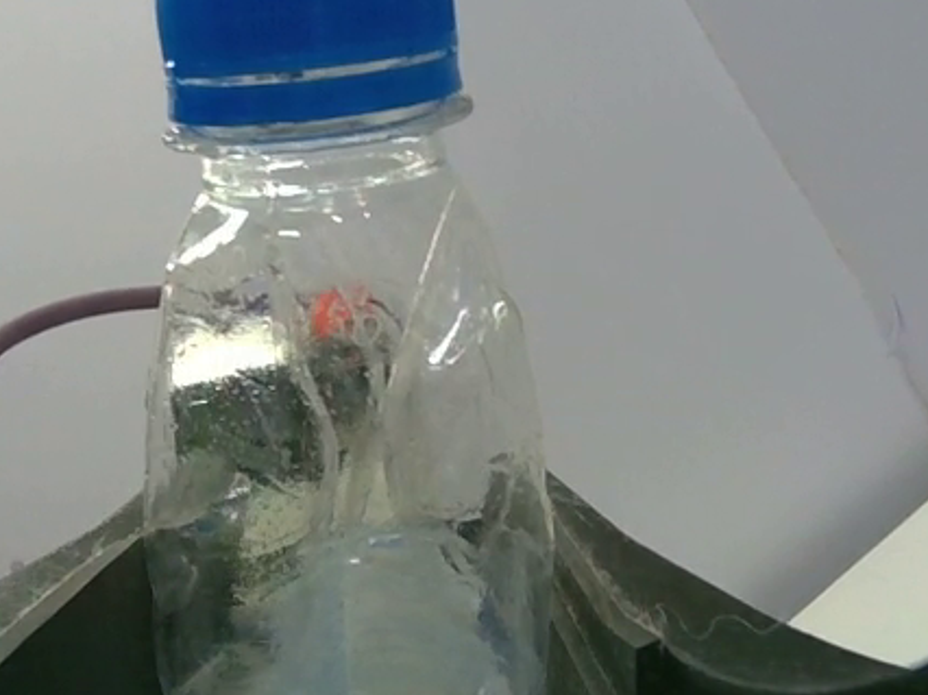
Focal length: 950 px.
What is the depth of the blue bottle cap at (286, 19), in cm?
8.8
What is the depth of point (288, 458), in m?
0.09
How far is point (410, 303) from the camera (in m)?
0.09
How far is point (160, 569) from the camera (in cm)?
10.2
